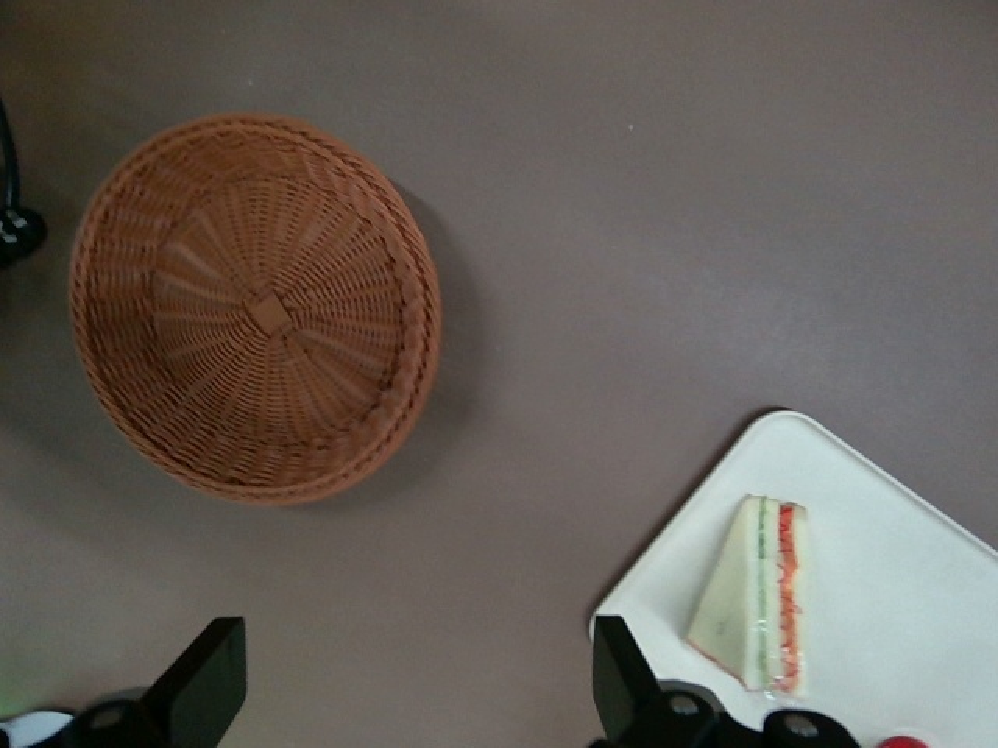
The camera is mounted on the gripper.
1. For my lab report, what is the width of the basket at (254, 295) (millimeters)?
290 millimeters
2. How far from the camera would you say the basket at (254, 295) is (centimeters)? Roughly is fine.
49 centimeters
